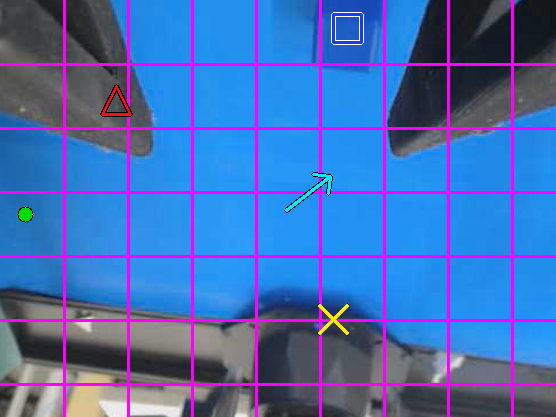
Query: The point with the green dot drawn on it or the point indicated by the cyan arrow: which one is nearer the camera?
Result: the point indicated by the cyan arrow
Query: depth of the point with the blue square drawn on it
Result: 0.423 m
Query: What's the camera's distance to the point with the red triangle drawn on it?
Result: 0.131 m
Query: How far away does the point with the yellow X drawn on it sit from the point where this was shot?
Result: 0.752 m
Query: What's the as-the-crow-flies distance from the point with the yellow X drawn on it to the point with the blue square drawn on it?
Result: 0.392 m
